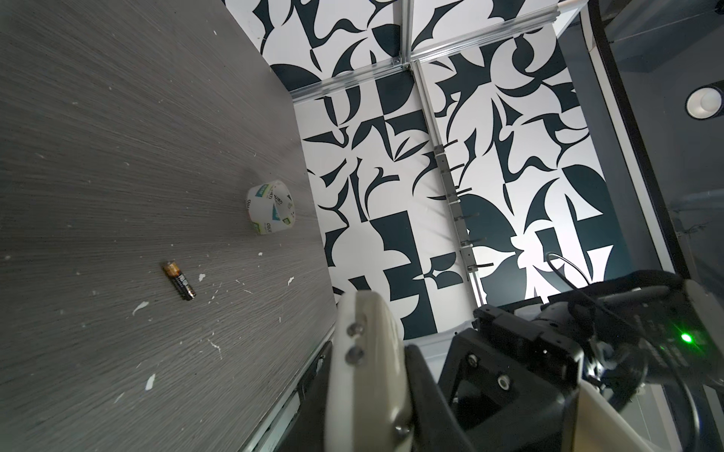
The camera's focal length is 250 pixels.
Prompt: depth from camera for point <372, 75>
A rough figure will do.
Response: Depth: 35 in.

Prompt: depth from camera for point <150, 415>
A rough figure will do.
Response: Depth: 8 in.

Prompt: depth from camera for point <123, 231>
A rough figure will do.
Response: Depth: 9 in.

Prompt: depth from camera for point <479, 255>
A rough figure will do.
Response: Depth: 32 in.

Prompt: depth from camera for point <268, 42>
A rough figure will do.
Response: Depth: 27 in.

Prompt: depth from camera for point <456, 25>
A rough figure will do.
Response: Depth: 32 in.

